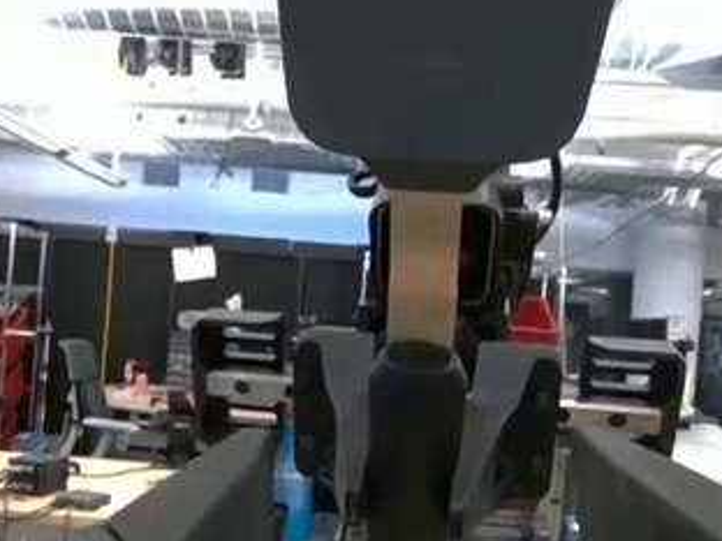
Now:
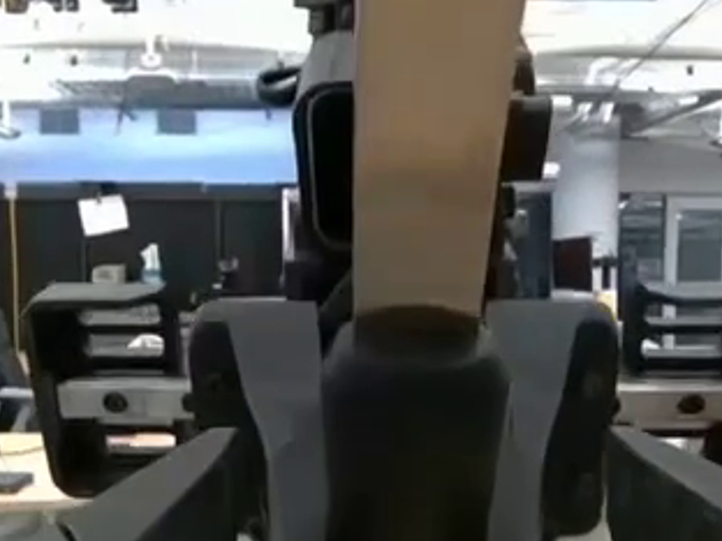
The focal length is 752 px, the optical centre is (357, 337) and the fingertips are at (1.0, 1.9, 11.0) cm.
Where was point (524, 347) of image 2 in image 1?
[497, 371]
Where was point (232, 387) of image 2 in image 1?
[317, 380]
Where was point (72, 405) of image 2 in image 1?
[214, 386]
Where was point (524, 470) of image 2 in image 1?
[486, 441]
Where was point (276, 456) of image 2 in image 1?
[342, 422]
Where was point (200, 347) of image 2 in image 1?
[299, 356]
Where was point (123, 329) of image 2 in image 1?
[252, 341]
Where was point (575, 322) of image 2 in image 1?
[533, 357]
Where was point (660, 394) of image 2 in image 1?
[597, 411]
